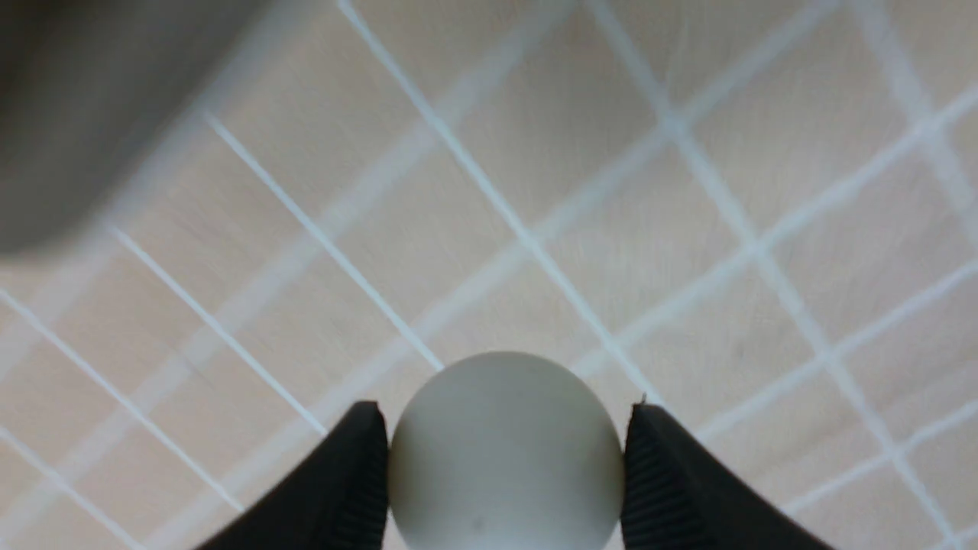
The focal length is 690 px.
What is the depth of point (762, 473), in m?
0.215
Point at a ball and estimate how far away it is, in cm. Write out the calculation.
Pixel: (507, 464)
Opposite edges: (390, 451), (620, 451)
Size in pixels = 620 − 390 = 230 px
Actual size ≈ 3.6 cm
Distance from the camera = focal length × actual size ÷ size in pixels = 690 × 3.6 ÷ 230 = 10.8 cm
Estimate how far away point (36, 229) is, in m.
0.199
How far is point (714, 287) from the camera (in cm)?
18.9
